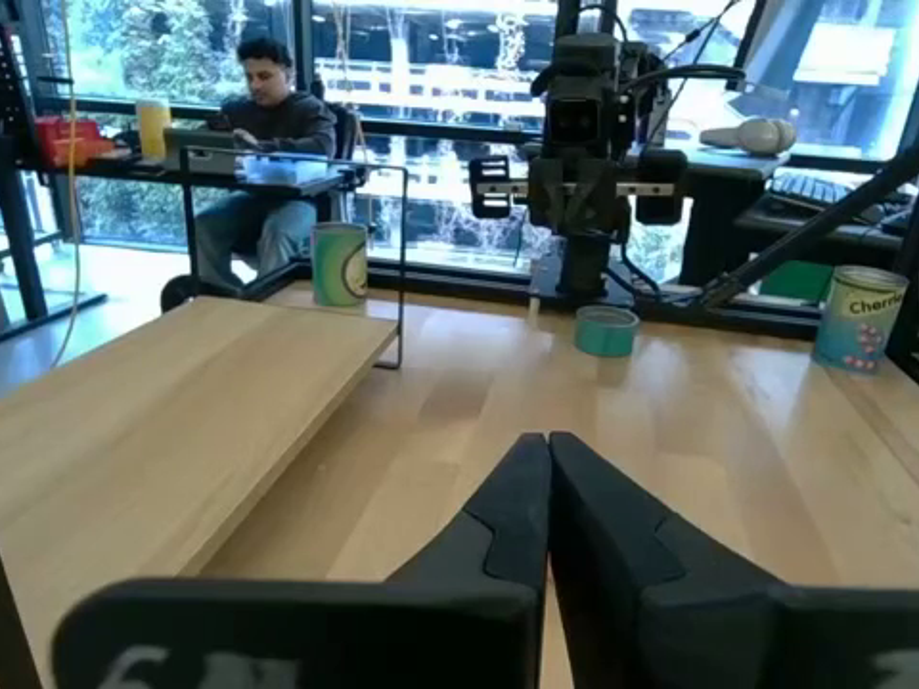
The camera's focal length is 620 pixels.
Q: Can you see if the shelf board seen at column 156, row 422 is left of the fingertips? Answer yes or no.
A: Yes.
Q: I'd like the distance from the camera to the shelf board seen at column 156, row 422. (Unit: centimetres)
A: 37.4 cm.
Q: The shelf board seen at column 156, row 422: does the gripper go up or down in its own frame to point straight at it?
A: Down.
